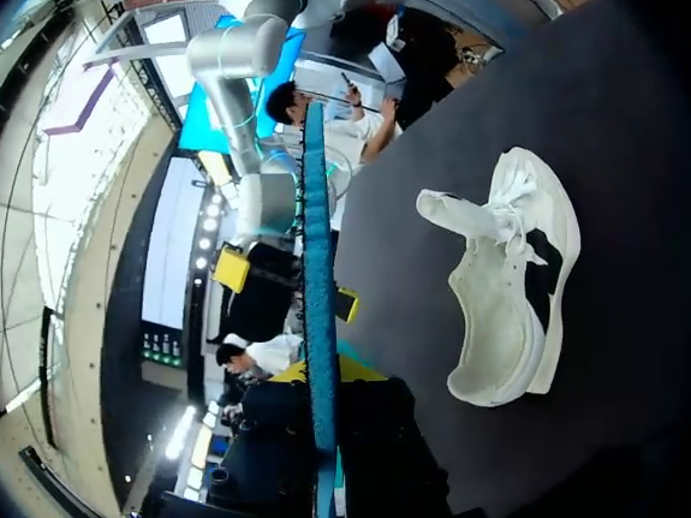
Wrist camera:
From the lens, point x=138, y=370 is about 431.6 cm away.
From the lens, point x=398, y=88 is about 113.8 cm away.
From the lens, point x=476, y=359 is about 21.6 cm away.
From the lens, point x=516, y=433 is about 19.8 cm away.
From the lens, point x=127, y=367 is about 399.4 cm away.
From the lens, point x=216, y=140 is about 138.0 cm away.
